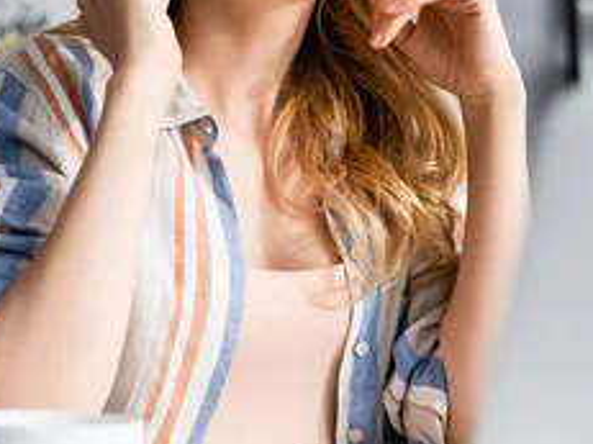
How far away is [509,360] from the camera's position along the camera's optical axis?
16.1 inches

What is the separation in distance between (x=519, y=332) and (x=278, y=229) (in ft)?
3.29

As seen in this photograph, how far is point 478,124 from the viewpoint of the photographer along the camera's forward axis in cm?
138

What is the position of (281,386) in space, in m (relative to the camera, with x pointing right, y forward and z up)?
(-0.01, 1.33, -0.14)

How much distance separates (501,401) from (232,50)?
1081mm

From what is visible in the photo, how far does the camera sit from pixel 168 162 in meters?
1.35

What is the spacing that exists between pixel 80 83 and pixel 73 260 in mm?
269

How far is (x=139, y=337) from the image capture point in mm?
1305

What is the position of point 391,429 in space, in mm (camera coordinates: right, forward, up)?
(84, 1378, -184)

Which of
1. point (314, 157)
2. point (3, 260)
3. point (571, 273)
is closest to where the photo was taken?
point (571, 273)

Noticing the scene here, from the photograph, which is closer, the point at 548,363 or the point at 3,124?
the point at 548,363

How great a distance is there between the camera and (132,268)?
1158mm

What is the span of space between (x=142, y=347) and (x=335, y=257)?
20 cm

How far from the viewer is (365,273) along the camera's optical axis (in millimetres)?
1356

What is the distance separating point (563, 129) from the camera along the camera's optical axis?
0.38 metres

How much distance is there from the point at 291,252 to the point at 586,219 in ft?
3.29

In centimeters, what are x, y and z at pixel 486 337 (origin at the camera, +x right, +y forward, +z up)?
(16, 133, -10)

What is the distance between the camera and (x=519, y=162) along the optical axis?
1371 millimetres

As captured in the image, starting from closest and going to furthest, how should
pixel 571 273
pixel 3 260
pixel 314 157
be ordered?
pixel 571 273 < pixel 3 260 < pixel 314 157

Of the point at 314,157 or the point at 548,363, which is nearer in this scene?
the point at 548,363

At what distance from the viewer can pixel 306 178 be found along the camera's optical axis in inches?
56.5

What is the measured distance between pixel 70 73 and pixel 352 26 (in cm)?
33
